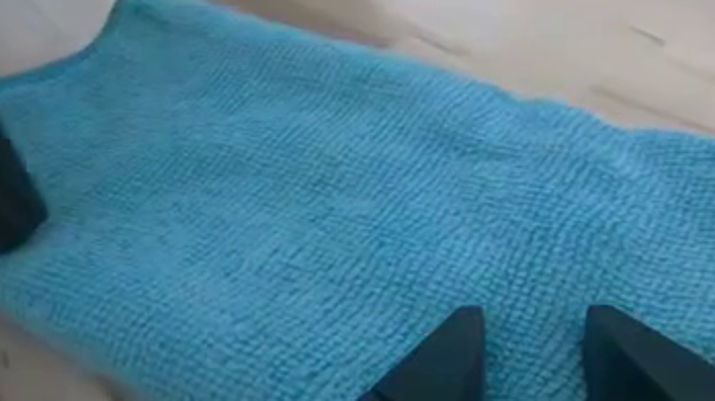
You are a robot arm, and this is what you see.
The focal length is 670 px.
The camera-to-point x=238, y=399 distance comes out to 11 cm.
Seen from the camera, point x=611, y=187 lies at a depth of 12 cm.
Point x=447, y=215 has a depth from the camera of 13 cm.
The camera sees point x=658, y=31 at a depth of 17 cm.
